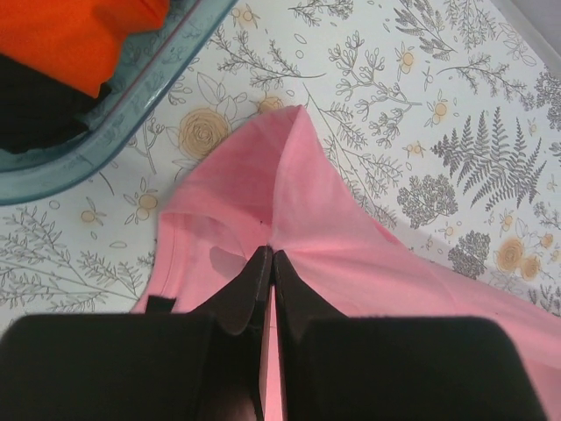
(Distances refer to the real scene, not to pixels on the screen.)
How much is the distance from the point at (x=123, y=225) to the point at (x=280, y=58)?
=> 17.4 cm
Is the point at (x=123, y=225) located more distant from the camera compared to the point at (x=287, y=313)? Return a boolean.
=> true
which one closer to camera, the point at (x=532, y=109) or the point at (x=280, y=58)?
=> the point at (x=280, y=58)
Depth to the point at (x=334, y=157), please.
=> 29.4 cm
Distance from camera: which is greater, the point at (x=421, y=139) or the point at (x=171, y=232)?
=> the point at (x=421, y=139)
Compute the norm of the vector from the point at (x=334, y=157) to the point at (x=421, y=139).
=> 9.1 cm
